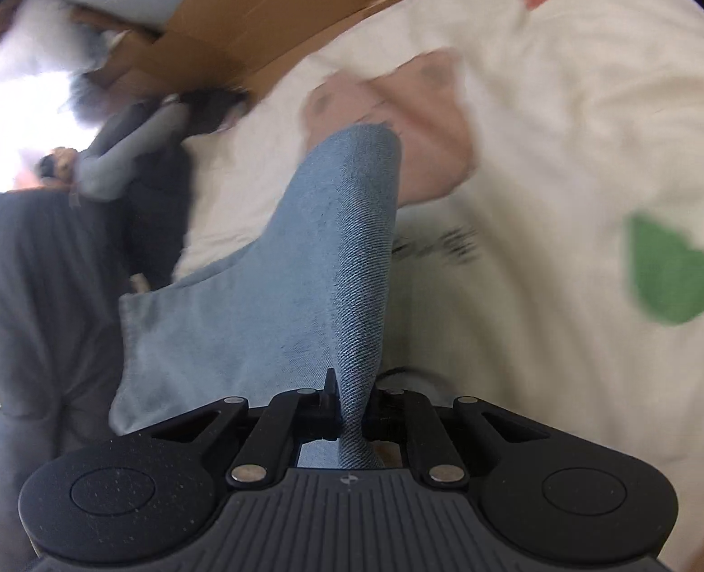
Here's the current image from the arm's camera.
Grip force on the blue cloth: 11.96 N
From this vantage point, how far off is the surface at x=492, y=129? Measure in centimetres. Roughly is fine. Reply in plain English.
21 centimetres from the camera.
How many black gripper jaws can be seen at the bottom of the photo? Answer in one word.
Two
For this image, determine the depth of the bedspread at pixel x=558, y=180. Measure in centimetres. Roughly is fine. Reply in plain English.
About 17 centimetres from the camera.
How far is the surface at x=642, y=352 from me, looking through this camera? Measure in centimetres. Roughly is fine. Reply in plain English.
The depth is 12 centimetres.
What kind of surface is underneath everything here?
A cream printed cloth, like a bedsheet
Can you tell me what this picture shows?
A black robotic gripper is pinching a piece of light-blue denim-like cloth above a cream printed sheet, with dark grey fabric off to the left.
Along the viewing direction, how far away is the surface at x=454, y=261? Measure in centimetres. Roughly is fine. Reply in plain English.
The camera is 21 centimetres from the surface at x=454, y=261.
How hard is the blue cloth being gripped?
11.96 N
